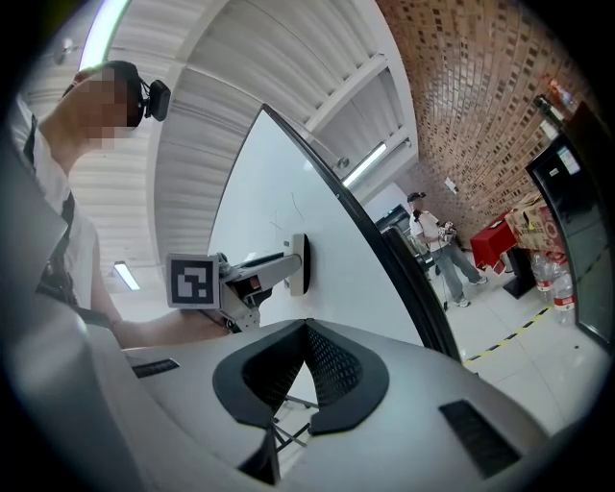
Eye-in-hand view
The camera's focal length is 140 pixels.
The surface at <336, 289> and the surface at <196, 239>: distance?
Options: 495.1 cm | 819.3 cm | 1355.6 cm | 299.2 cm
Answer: 299.2 cm
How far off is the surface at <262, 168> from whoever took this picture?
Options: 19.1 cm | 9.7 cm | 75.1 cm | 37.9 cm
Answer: 37.9 cm
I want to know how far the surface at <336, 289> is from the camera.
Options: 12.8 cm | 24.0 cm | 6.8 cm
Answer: 24.0 cm
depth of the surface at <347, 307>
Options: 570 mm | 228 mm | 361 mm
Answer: 228 mm
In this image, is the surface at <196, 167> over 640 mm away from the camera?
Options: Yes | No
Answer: Yes
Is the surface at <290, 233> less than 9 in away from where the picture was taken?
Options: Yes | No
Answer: No
